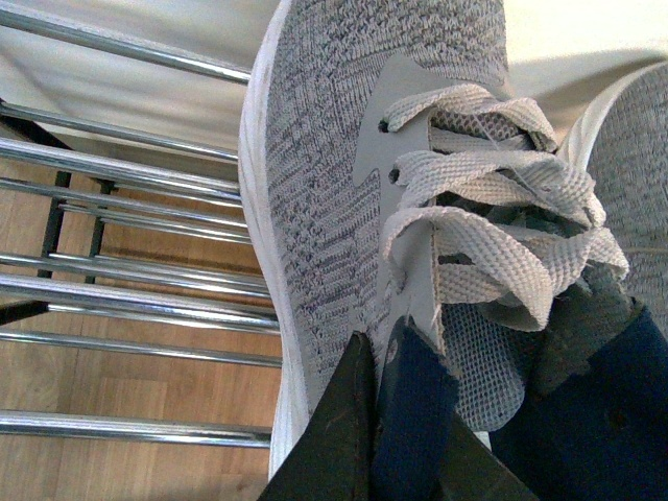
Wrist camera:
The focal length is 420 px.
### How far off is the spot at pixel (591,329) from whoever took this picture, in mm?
Approximately 94mm.

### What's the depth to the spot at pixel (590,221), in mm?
Approximately 90mm.

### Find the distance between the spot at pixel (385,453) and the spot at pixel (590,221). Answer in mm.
Approximately 67mm.

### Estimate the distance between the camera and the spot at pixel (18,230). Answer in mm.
Approximately 602mm.

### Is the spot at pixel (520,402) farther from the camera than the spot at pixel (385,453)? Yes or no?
Yes.

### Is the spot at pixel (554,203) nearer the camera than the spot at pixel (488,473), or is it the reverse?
The spot at pixel (488,473).

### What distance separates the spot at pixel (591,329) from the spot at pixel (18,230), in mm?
Approximately 728mm.

